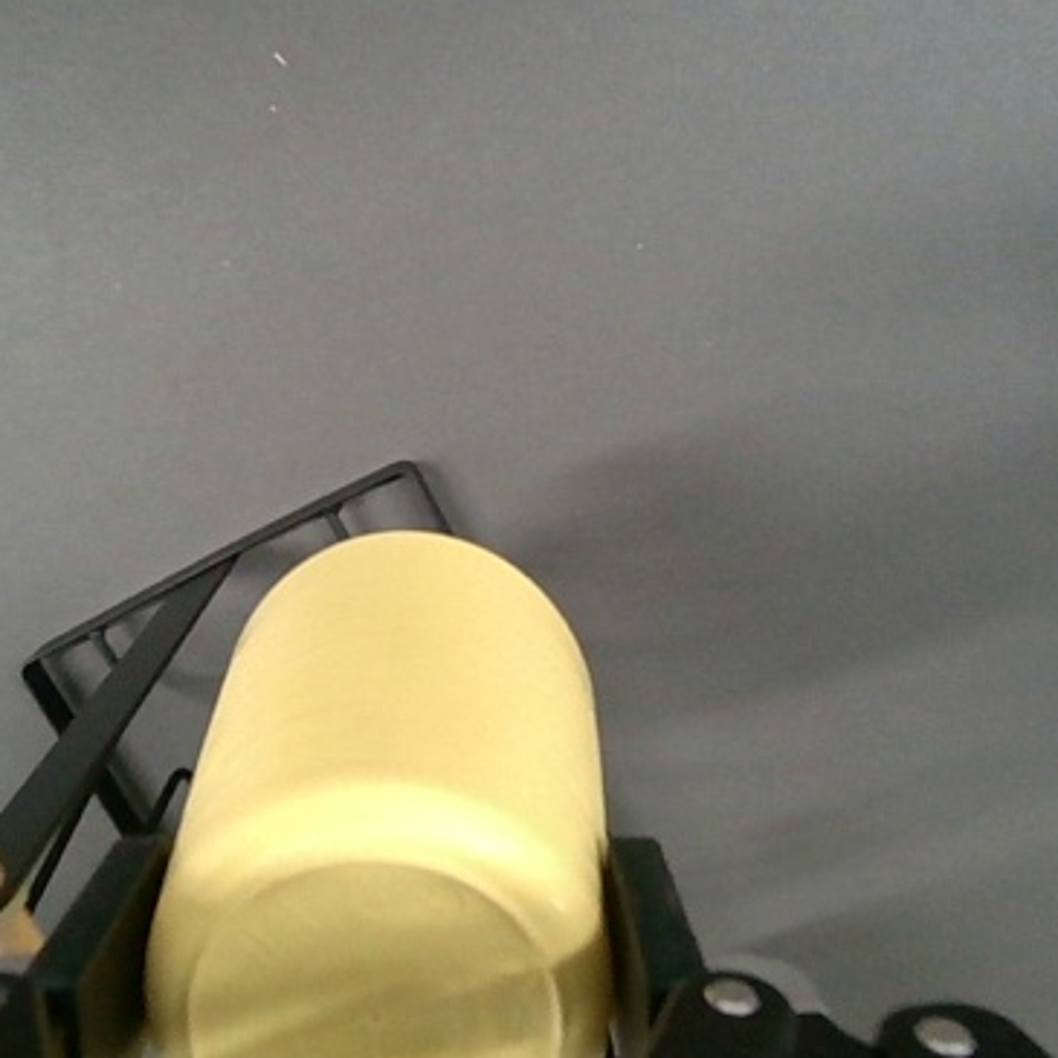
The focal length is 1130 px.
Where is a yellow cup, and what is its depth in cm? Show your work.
Location: (389, 900)
Opposite edges: (169, 866), (604, 866)
Size in the image = 604 - 169 = 435 px
Actual size ≈ 5.3 cm
Distance from the camera = focal length × actual size / size in the image = 1130 × 5.3 / 435 = 13.8 cm
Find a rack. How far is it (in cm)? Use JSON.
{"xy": [140, 668], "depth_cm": 25.0}
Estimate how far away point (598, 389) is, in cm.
31.3
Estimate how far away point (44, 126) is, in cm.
29.9
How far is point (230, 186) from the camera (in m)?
0.302
